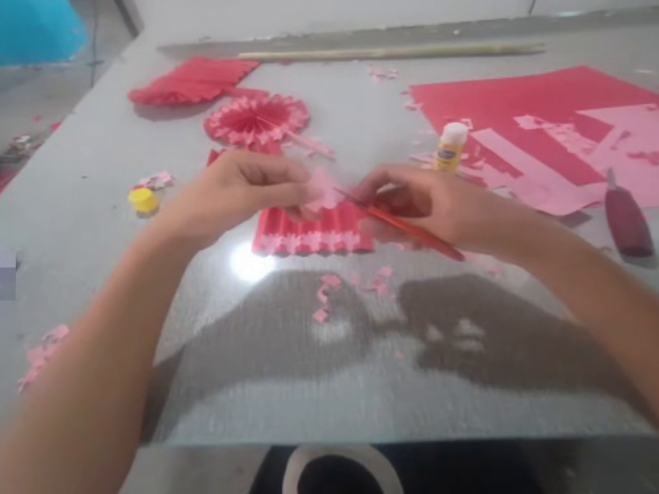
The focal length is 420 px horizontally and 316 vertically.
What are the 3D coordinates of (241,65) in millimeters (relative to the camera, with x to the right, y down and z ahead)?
(-163, -440, 689)

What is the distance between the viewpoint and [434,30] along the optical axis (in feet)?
2.532

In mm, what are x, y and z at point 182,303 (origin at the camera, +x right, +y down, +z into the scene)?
(-133, 64, 398)

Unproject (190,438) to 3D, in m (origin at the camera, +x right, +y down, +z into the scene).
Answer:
(-0.097, 0.166, 0.337)

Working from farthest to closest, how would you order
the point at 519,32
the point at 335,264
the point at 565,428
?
the point at 519,32 → the point at 335,264 → the point at 565,428

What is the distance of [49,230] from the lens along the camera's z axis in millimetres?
463

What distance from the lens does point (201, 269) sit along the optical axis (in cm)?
41.9

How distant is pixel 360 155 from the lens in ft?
1.698

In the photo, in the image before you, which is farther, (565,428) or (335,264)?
(335,264)

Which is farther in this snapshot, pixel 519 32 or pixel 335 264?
pixel 519 32

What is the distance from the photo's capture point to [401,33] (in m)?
0.764

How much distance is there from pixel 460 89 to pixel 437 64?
114 millimetres

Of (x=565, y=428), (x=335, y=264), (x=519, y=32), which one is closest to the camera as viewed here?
(x=565, y=428)

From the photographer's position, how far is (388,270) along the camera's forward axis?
0.409 meters

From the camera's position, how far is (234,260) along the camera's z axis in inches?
16.47

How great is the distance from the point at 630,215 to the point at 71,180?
628mm

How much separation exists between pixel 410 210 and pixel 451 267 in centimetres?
10.8

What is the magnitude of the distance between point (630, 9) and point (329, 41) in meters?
0.641

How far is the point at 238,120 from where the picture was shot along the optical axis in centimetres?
55.7

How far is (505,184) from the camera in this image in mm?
472

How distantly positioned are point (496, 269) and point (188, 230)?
0.915ft

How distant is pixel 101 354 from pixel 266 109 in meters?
0.456
